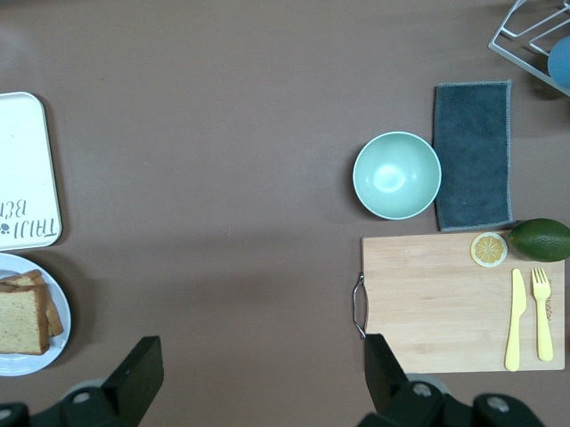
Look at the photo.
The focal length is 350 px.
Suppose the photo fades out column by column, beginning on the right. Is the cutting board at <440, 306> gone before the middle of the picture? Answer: yes
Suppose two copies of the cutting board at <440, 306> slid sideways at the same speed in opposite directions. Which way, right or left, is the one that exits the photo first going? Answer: right
